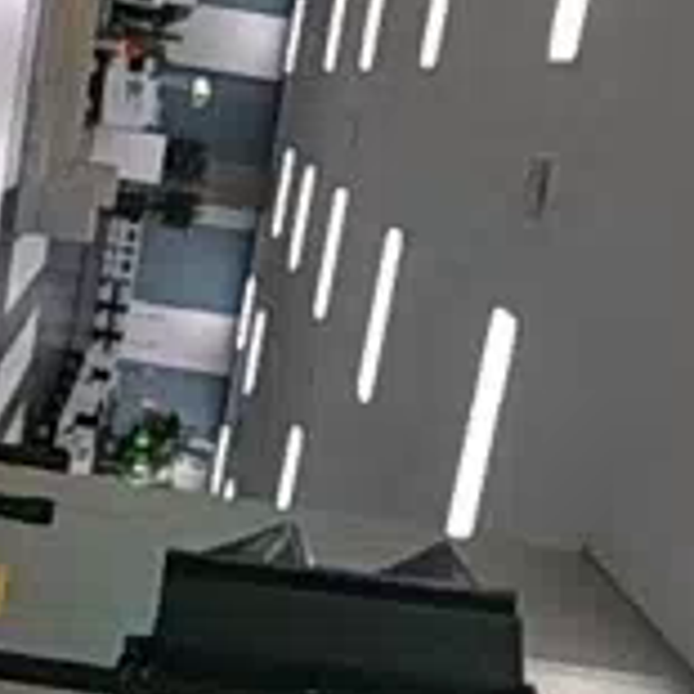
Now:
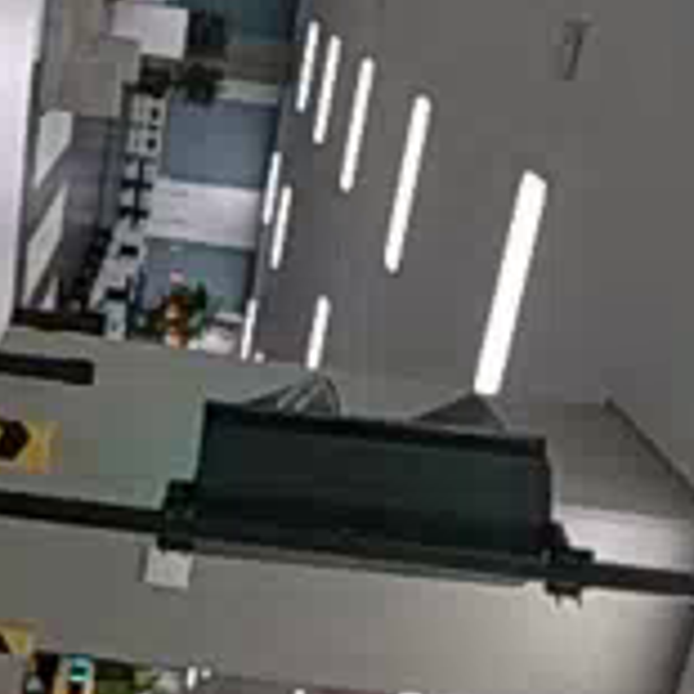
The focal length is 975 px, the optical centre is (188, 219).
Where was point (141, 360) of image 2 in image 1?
[103, 499]
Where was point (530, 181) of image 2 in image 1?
[500, 318]
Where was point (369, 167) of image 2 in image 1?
[342, 297]
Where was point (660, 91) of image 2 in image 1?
[625, 233]
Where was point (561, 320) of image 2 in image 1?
[534, 460]
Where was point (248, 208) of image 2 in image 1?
[223, 333]
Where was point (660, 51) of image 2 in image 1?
[624, 194]
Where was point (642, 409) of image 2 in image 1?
[617, 557]
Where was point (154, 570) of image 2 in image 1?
out of view
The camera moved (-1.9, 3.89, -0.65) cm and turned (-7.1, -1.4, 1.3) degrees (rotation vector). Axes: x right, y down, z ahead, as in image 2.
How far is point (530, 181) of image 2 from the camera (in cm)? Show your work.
Same point in image 1: (500, 318)
Lens distortion: small
Corrected for the turn = (500, 318) rotated by (7.1, 1.4, -1.3) degrees = (526, 190)
Shift in y = 190 - 181 = 9 px, too small to triangulate
Depth ~ 449.4 cm
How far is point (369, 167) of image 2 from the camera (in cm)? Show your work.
Same point in image 1: (342, 297)
Lens distortion: small
Corrected for the turn = (342, 297) rotated by (7.1, 1.4, -1.3) degrees = (367, 172)
Shift in y = 172 - 167 = 5 px, too small to triangulate
Depth ~ 829.0 cm
